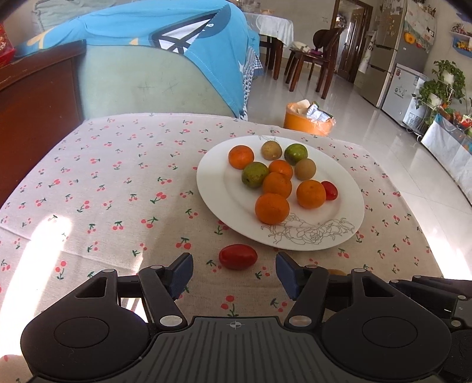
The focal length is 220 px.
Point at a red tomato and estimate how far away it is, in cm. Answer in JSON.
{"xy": [332, 192], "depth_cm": 24.4}
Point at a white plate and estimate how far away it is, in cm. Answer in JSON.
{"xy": [325, 226], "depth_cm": 21.3}
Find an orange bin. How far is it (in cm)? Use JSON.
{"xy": [295, 121], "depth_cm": 74.0}
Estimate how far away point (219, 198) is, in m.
0.22
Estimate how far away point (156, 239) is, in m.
0.19
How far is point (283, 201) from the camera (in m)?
0.21
